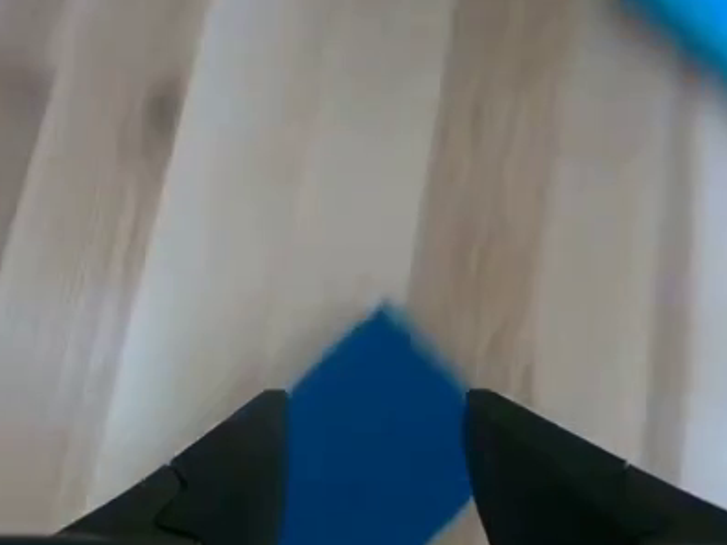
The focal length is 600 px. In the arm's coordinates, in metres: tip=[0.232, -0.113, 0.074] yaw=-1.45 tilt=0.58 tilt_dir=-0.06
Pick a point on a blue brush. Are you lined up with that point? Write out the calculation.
Blue brush: pixel (378, 477)
Spot straight below the gripper: (330, 433)
Offset right in the image ≈ 0.015 m
Offset up in the image ≈ -0.014 m
Image right, in the arm's axes = (cos(yaw), sin(yaw)) = (cos(-1.45), sin(-1.45)) = (0.121, -0.993)
Image up, in the arm's axes = (-sin(yaw), cos(yaw)) = (0.993, 0.121)
Move = offset right * image right + offset up * image up = 0.015 * (0.121, -0.993) + (-0.014) * (0.993, 0.121) = (-0.012, -0.017) m
Target = tip + move = (0.232, -0.113) + (-0.012, -0.017) = (0.220, -0.130) m
Length of the move = sqrt((-0.012)^2 + (-0.017)^2) = 0.021 m
Lined up (within 0.02 m)? 0.021 >= 0.02, so no
